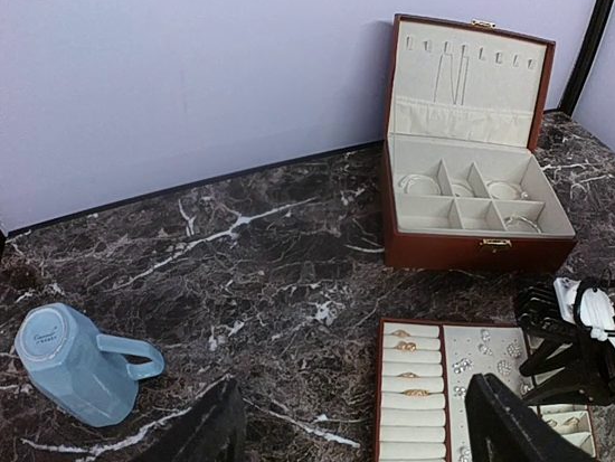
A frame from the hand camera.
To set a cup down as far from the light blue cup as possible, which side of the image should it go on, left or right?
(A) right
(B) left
(A) right
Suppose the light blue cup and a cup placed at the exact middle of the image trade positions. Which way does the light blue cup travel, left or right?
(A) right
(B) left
(A) right
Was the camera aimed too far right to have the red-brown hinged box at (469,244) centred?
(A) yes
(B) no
(B) no
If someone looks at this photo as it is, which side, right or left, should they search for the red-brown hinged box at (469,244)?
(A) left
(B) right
(B) right
